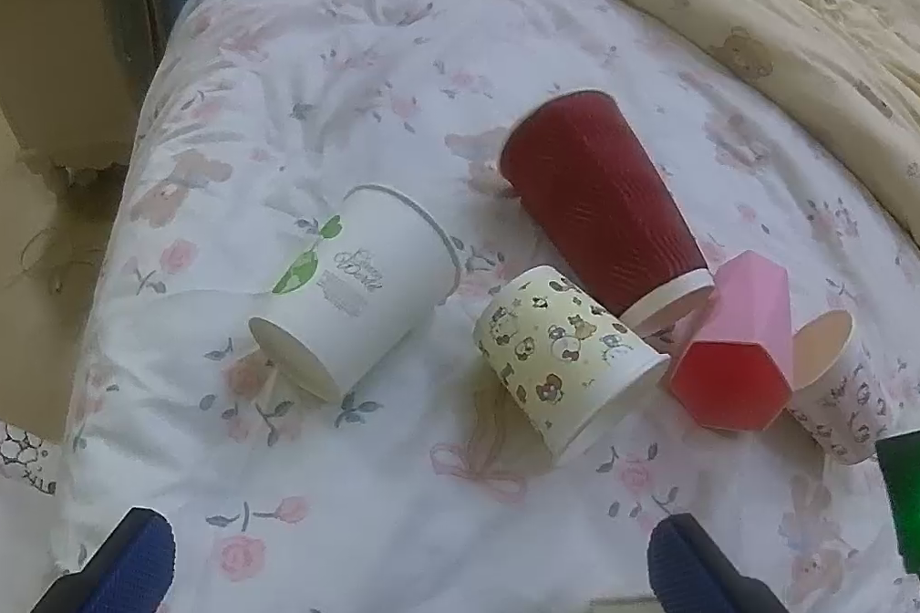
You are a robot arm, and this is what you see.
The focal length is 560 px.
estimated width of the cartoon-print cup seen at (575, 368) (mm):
54
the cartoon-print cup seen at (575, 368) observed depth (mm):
217
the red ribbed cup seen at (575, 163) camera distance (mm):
274
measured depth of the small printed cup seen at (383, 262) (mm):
232
